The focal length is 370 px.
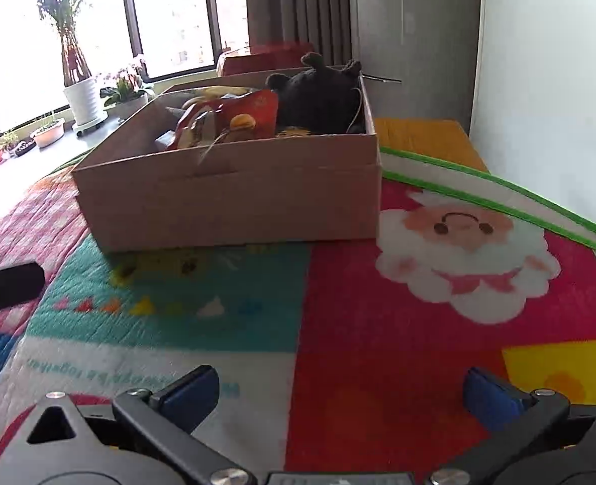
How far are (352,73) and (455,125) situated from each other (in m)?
0.161

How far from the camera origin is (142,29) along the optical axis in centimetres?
250.3

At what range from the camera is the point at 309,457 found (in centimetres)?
12.9

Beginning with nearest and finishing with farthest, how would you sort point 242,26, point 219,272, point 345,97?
point 219,272 < point 345,97 < point 242,26

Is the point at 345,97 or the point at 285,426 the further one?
the point at 345,97

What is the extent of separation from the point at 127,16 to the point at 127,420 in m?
3.278

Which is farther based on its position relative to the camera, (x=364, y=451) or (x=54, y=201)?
(x=54, y=201)

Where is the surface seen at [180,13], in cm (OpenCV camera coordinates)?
(-96.3, -180.1, 244.6)

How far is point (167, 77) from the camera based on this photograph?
8.877 feet

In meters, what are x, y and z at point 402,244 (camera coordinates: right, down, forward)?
(0.065, 0.001, 0.229)

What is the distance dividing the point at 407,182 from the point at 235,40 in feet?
9.348

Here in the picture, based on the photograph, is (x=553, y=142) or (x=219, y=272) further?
(x=553, y=142)

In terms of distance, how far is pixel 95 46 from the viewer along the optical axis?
2469mm

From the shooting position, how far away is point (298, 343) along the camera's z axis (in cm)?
17.6

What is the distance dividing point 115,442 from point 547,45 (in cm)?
50.9

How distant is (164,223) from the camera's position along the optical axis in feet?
0.785

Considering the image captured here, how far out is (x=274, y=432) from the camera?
14.0cm

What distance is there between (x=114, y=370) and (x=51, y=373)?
0.047 meters

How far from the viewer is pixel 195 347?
180 mm

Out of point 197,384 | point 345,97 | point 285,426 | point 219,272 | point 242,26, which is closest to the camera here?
point 197,384

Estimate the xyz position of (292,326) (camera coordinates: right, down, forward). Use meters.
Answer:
(-0.003, 0.042, 0.185)

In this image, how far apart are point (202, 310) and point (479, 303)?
0.152 m

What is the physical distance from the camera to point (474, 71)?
2.602ft
